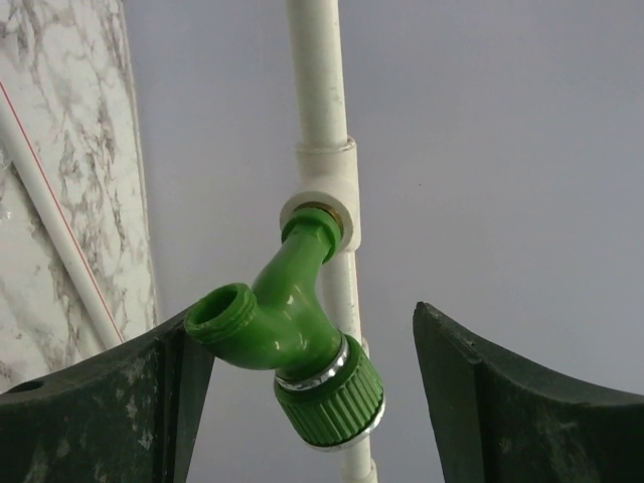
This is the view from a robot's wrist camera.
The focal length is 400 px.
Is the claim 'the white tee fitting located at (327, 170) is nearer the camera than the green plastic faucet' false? Yes.
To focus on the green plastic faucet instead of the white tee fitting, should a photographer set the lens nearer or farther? Nearer.
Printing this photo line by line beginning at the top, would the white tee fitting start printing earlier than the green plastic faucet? Yes.
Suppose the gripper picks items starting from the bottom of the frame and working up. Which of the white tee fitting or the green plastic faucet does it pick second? The white tee fitting.
